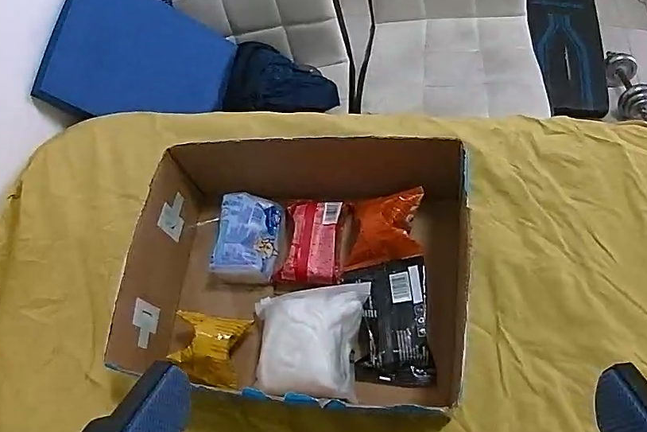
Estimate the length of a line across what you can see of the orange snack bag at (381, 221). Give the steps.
Real size ≈ 6.4 cm
Edges: (377, 198), (390, 260)
Apparent size = √((390 − 377)² + (260 − 198)²) = 63 px
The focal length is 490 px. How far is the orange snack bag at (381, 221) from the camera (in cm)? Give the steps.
Depth = focal length × real size / apparent size = 490 × 6.4 / 63 = 49.8 cm
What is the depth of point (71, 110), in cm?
71.4
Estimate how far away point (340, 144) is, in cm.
47.9
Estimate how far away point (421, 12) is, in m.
1.15
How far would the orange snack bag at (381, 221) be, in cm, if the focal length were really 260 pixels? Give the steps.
Depth = focal length × real size / apparent size = 260 × 6.4 / 63 = 26.4 cm
